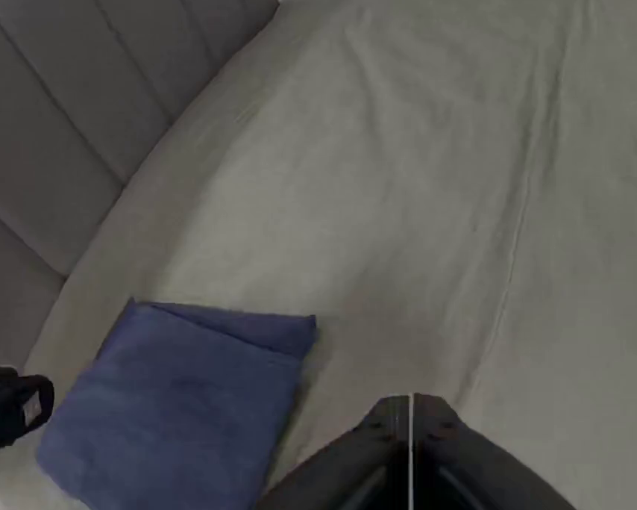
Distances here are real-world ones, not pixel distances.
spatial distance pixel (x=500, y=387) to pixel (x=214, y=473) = 19 centimetres.
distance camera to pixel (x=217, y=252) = 42 centimetres.
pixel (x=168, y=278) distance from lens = 43 centimetres.
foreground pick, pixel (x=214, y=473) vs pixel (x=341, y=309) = Pixel (x=214, y=473).
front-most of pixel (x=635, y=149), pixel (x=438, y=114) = Pixel (x=635, y=149).
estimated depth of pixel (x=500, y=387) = 23 centimetres.
